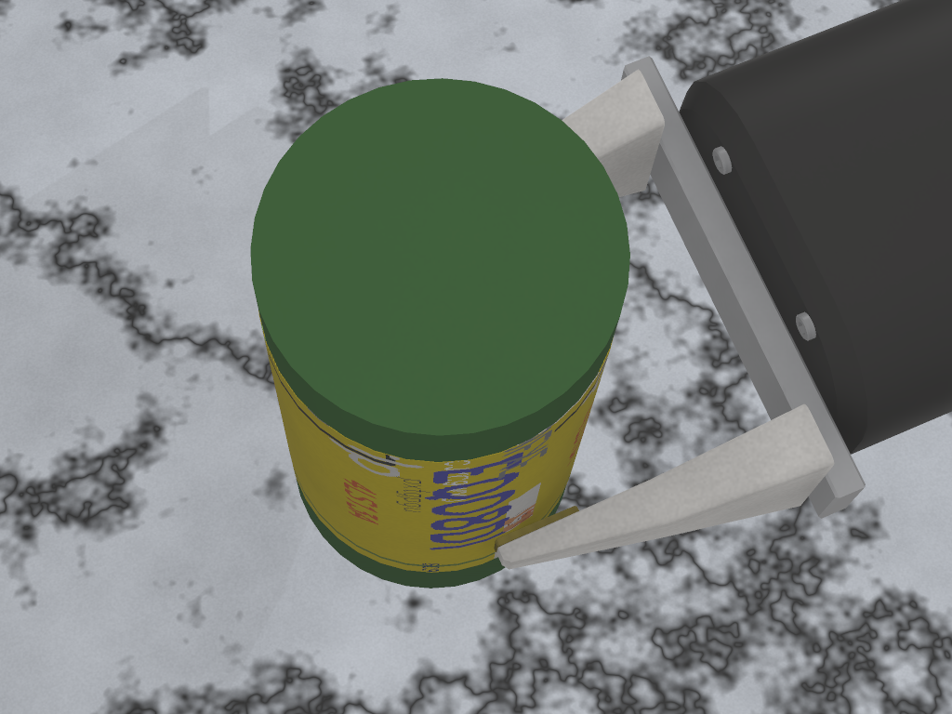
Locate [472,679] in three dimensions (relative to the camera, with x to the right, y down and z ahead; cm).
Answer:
(-0.1, 8.7, 54.4)

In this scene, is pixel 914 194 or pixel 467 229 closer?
pixel 467 229

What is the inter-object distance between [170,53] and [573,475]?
20.4 centimetres

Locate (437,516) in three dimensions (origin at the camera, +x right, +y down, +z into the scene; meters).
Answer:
(-0.006, 0.026, 0.330)

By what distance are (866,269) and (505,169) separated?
0.281ft

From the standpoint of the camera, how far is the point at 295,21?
0.672 m

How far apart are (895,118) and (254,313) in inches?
11.34

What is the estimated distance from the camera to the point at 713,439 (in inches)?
23.01

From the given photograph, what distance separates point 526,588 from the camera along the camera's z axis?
55.9 cm

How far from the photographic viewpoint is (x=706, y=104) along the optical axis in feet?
1.204

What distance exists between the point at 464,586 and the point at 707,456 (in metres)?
0.213

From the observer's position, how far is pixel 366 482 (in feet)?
1.044

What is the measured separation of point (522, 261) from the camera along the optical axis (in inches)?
11.42

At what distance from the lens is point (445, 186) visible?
29.3 centimetres

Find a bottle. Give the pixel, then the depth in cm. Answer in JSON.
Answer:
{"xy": [436, 319], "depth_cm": 28.7}

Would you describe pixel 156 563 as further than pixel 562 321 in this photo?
Yes

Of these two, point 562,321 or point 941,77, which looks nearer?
point 562,321

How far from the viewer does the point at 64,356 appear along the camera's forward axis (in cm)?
60.0
